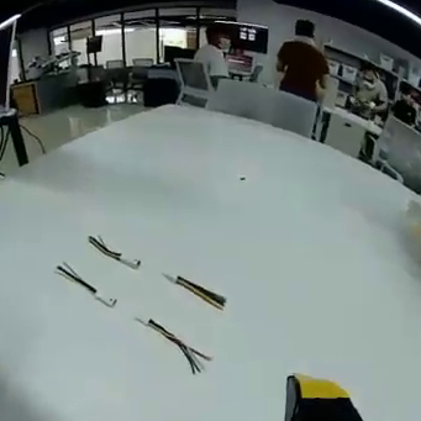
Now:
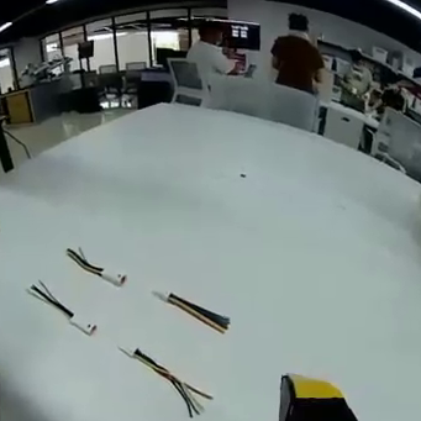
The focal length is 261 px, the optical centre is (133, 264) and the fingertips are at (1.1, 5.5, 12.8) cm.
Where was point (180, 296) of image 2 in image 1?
[186, 278]
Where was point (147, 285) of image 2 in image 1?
[159, 269]
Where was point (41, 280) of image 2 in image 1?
[66, 262]
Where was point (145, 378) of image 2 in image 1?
[155, 342]
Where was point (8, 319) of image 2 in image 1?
[36, 294]
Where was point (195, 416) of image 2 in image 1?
[197, 373]
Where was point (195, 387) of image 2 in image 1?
[198, 350]
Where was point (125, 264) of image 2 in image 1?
[140, 250]
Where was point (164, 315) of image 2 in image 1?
[173, 293]
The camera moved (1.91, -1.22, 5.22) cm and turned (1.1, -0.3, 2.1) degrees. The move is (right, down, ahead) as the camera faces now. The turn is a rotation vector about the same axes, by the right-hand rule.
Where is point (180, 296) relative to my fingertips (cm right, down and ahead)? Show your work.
Match in image 1: (186, 278)
Lens distortion: small
Corrected for the turn = (186, 278) rotated by (-1.1, 0.3, -2.1) degrees = (188, 281)
Disparity in y = 281 - 296 = -15 px
Pixels from centre = 281 - 264 = 17 px
Depth = (focal length · move down - pixels from centre · move ahead) / disparity = (261 · (-1.22) - 17 · 5.22) / (-15) = (-318.42 - 88.74) / (-15) = -407.16 / (-15) = 27.1 cm
Right of the camera = (x - centre x) · depth / focal length = (180 - 133) · 27.1 / 261 = 4.9 cm
Down from the camera = (y - centre y) · depth / focal length = (296 - 264) · 27.1 / 261 = 3.3 cm
Offset = (right, down, depth) - fingertips = (4.9, 3.3, 27.1) - (1.1, 5.5, 12.8) = (3.8, -2.2, 14.3) cm
Would closing now pinch that exact spot? no
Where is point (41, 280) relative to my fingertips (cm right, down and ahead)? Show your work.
Match in image 1: (66, 262)
Lens distortion: too large to triangulate
Depth ≈ 30.0 cm
Right of the camera ≈ -11.0 cm
Down from the camera ≈ 2.0 cm
Offset = (right, down, depth) - fingertips = (-11.0, 2.0, 30.0) - (1.1, 5.5, 12.8) = (-12.1, -3.5, 17.2) cm
Would closing now pinch that exact spot? no
